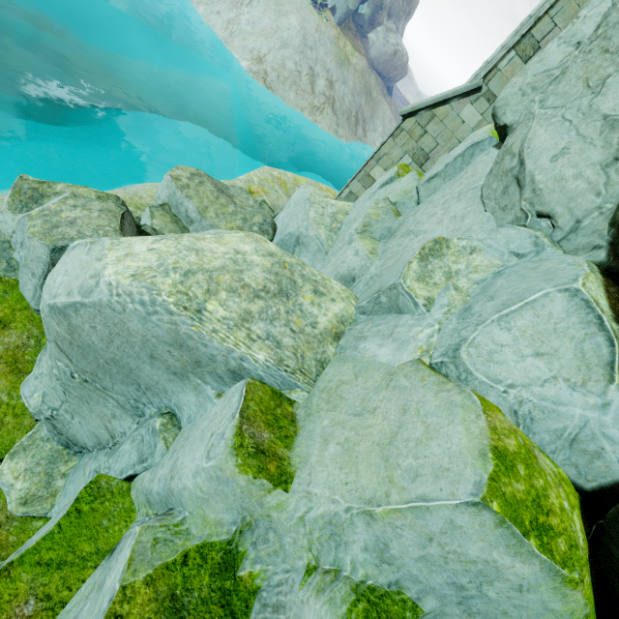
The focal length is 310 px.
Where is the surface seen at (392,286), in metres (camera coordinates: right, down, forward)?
(0.84, -0.23, 3.15)

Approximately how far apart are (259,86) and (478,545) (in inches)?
1374

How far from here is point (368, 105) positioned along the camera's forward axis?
3797 cm

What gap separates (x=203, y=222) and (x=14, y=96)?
18.5 metres

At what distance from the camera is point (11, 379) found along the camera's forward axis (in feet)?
17.7

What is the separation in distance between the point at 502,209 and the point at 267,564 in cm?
450

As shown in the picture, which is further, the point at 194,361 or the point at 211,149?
the point at 211,149

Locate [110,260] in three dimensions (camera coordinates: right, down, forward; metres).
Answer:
(-1.78, -0.44, 2.78)

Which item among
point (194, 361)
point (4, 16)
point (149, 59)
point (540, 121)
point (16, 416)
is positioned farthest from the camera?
point (149, 59)

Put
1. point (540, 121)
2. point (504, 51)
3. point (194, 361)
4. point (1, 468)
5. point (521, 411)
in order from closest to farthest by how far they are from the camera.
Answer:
1. point (521, 411)
2. point (194, 361)
3. point (540, 121)
4. point (1, 468)
5. point (504, 51)

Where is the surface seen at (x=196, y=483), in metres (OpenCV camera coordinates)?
(-0.88, 1.35, 2.41)

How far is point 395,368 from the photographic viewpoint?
8.66ft

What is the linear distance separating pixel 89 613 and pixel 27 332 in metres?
5.66

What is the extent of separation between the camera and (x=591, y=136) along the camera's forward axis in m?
3.16

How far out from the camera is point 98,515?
2975 millimetres

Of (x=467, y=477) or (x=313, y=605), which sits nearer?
(x=467, y=477)

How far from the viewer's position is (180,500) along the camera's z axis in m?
2.58

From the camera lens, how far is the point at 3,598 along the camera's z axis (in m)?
2.46

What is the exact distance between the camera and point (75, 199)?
645 centimetres

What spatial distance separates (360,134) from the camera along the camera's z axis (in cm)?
3791

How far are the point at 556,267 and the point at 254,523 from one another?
317 centimetres

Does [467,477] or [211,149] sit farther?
[211,149]

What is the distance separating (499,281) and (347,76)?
1582 inches
